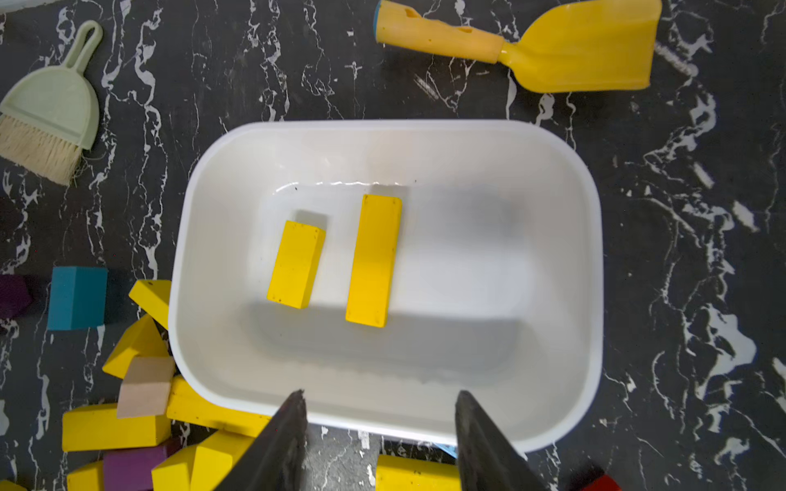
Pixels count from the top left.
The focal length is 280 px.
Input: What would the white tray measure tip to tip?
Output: 245 millimetres.
